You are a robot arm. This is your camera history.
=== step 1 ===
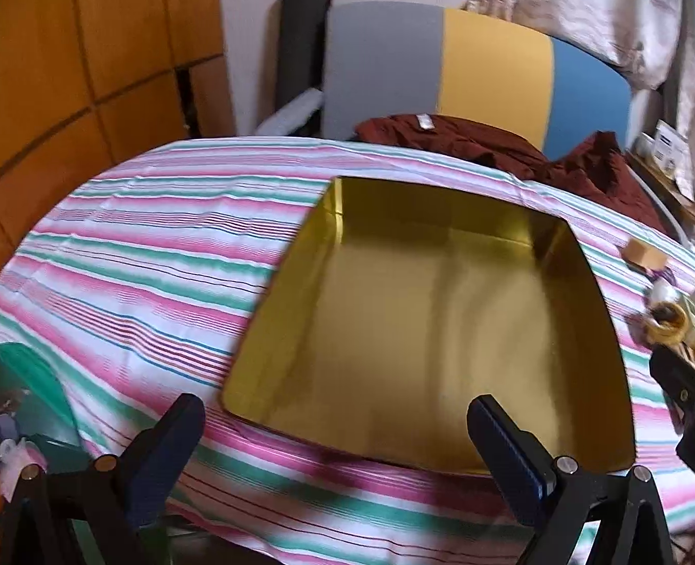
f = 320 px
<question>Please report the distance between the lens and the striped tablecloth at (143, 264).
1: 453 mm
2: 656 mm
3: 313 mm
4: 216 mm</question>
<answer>3: 313 mm</answer>
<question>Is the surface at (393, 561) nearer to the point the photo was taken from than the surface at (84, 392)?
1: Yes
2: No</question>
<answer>1: Yes</answer>
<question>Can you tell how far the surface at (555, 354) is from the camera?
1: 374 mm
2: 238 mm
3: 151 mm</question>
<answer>2: 238 mm</answer>
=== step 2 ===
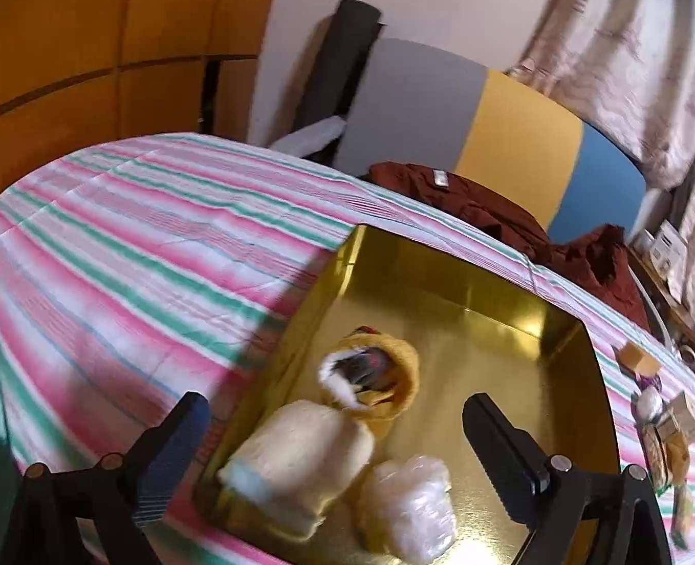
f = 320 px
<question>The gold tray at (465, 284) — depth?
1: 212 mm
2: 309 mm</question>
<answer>2: 309 mm</answer>
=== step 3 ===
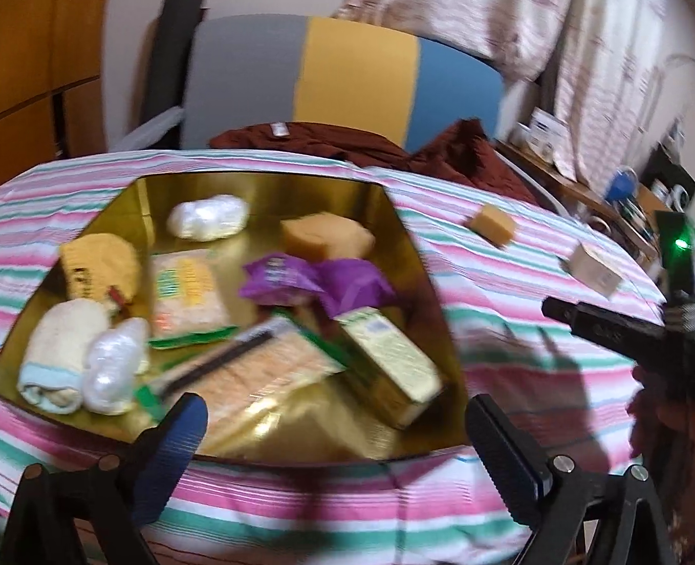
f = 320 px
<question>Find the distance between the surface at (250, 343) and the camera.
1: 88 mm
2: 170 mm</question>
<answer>2: 170 mm</answer>
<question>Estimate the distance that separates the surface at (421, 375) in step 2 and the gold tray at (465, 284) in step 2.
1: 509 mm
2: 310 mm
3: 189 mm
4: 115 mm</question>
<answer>4: 115 mm</answer>
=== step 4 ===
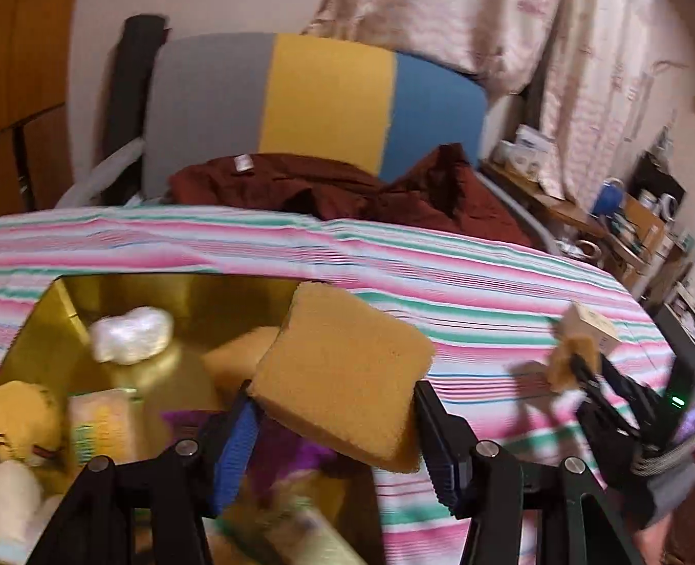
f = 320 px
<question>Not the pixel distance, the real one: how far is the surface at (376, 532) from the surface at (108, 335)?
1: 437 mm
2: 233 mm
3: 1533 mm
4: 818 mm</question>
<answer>2: 233 mm</answer>
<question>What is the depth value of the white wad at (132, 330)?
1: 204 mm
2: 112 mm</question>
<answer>1: 204 mm</answer>
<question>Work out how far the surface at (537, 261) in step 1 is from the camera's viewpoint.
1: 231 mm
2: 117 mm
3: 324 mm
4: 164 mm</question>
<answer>3: 324 mm</answer>
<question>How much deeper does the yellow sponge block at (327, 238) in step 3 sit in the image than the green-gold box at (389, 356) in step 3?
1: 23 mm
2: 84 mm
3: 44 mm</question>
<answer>2: 84 mm</answer>
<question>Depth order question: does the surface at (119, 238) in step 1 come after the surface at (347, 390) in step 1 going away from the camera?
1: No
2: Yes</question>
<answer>2: Yes</answer>
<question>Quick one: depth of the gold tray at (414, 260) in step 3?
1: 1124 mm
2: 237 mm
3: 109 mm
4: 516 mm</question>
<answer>2: 237 mm</answer>
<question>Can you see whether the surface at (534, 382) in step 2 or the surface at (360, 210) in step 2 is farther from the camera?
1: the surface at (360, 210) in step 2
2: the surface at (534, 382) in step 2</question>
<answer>1: the surface at (360, 210) in step 2</answer>
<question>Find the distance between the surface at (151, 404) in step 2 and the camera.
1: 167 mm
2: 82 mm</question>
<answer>1: 167 mm</answer>
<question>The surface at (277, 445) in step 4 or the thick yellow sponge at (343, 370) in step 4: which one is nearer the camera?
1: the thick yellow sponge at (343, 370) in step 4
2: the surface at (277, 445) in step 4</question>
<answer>1: the thick yellow sponge at (343, 370) in step 4</answer>
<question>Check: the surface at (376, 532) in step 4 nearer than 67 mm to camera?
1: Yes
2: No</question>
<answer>2: No</answer>
